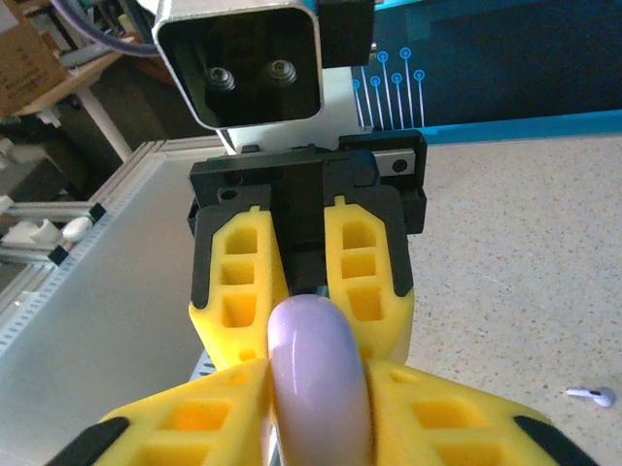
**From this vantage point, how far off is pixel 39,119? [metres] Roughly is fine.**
approximately 1.98m

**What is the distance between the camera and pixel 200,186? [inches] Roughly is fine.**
approximately 6in

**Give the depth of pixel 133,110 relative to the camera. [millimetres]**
approximately 2142mm

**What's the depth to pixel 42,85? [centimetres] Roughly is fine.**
approximately 157cm

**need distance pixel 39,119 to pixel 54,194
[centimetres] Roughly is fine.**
approximately 39cm

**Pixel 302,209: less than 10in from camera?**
yep

